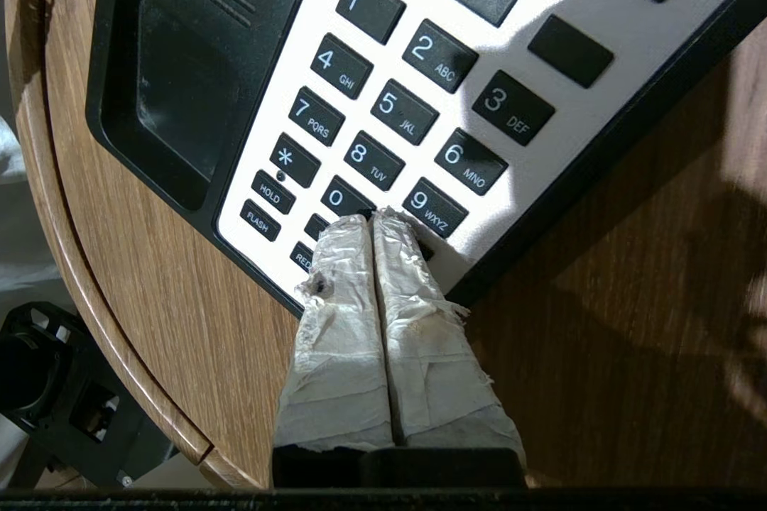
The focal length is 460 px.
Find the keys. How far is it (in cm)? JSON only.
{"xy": [402, 114], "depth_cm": 11.1}
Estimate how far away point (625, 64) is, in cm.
8.8
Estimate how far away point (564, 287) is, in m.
0.148
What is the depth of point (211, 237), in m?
0.163
